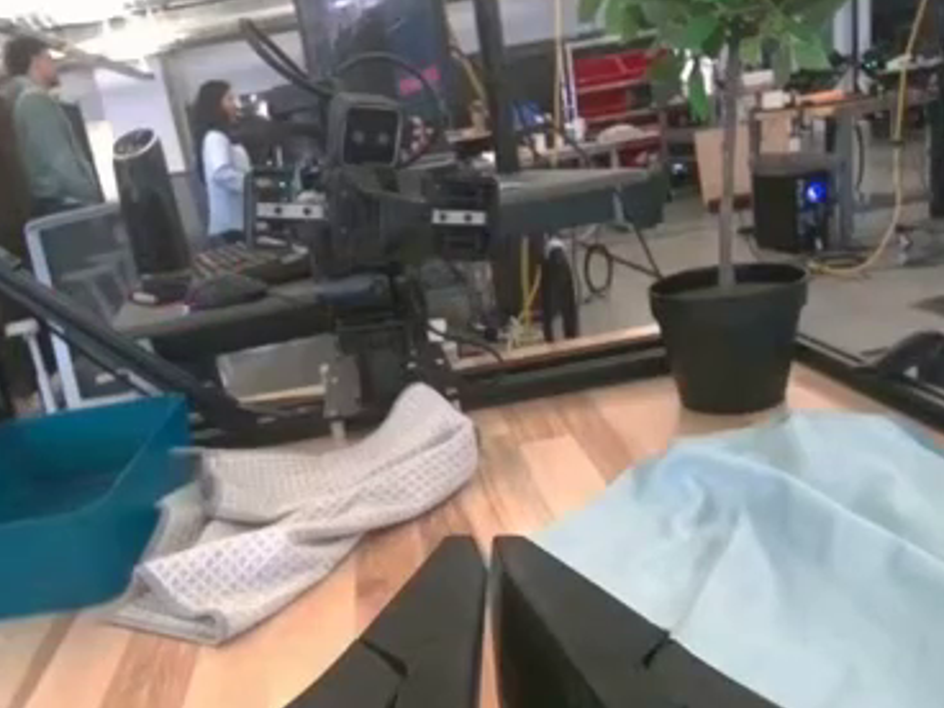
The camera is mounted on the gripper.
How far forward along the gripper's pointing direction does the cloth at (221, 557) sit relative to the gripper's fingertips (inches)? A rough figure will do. 14 inches from the fingertips.
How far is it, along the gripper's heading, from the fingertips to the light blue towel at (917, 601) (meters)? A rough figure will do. 0.22 meters forward.
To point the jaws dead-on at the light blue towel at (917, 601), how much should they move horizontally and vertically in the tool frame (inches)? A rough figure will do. It's 9 inches to the right and 6 inches down in the gripper's frame.
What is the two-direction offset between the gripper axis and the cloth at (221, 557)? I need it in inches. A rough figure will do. The alignment correction needed for the cloth at (221, 557) in the end effector's frame is 5 inches to the left and 8 inches down.
